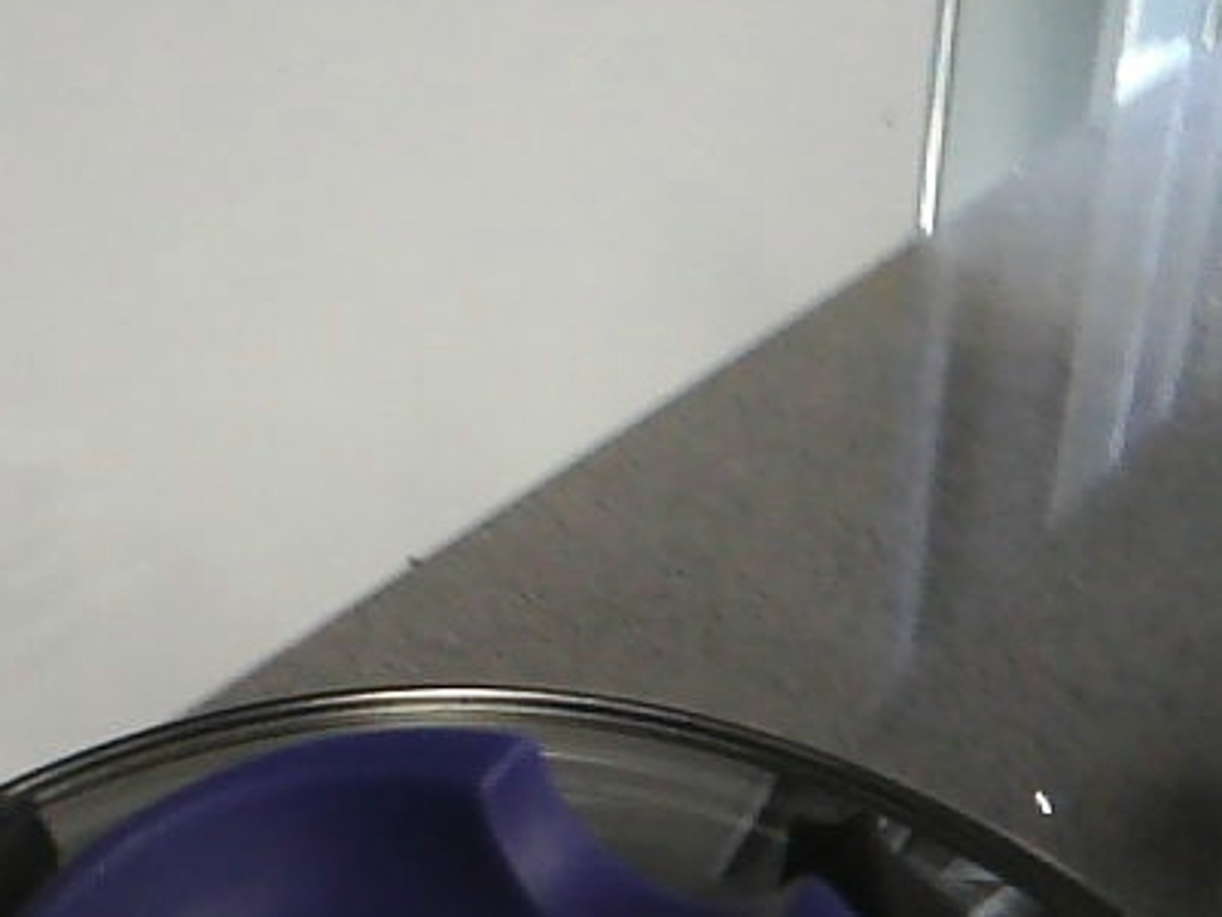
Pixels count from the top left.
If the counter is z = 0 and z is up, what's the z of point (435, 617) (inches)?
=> Its height is 0.0 in.
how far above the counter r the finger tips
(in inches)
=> The tips are 8.1 in up.
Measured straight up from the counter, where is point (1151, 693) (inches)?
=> It's 0.0 in up.
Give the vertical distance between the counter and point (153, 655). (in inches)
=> Its height is 1.0 in.
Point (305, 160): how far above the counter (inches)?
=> Its height is 6.1 in.
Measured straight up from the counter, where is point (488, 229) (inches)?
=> It's 4.4 in up.
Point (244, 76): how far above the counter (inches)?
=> Its height is 7.2 in.
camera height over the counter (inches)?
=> The camera is at 11.6 in.
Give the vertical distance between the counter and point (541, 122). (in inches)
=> It's 5.5 in up.
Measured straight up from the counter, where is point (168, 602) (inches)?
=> Its height is 1.6 in.
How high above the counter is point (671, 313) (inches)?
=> Its height is 1.8 in.
